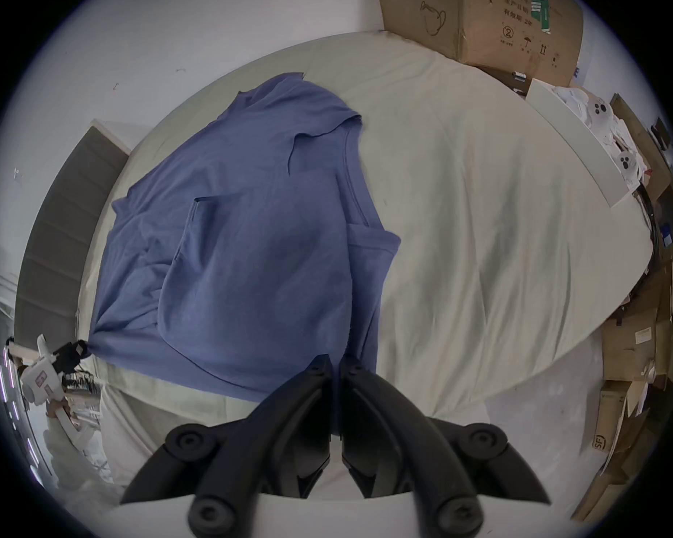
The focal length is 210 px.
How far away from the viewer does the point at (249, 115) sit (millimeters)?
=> Around 272 millimetres.
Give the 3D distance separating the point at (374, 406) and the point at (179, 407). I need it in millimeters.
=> Looks like 249 millimetres.
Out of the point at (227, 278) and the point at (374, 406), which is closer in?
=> The point at (374, 406), it seems.
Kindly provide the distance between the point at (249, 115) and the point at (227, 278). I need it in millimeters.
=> About 295 millimetres apart.
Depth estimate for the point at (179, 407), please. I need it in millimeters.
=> About 159 millimetres.
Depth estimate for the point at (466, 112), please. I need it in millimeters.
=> About 202 millimetres from the camera.
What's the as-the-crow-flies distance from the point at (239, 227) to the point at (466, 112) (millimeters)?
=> Looks like 345 millimetres.
